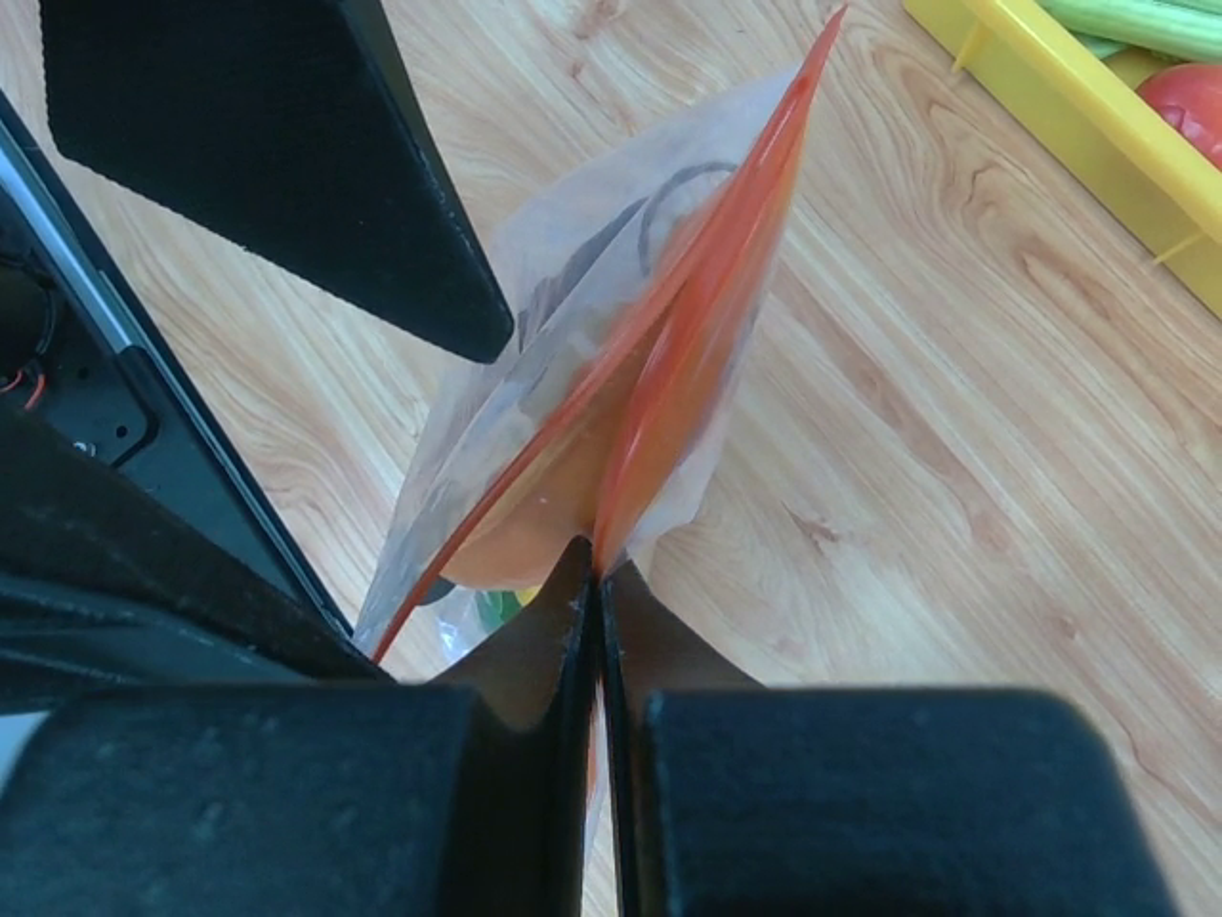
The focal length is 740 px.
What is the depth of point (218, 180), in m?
0.112
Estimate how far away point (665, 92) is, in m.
0.367
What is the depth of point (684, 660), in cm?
8.4
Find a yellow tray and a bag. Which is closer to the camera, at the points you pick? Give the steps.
Yellow tray: at (1075, 100), depth: about 28.6 cm
Bag: at (631, 419), depth: about 11.7 cm
Comparison: 11.7 < 28.6
Closer: bag
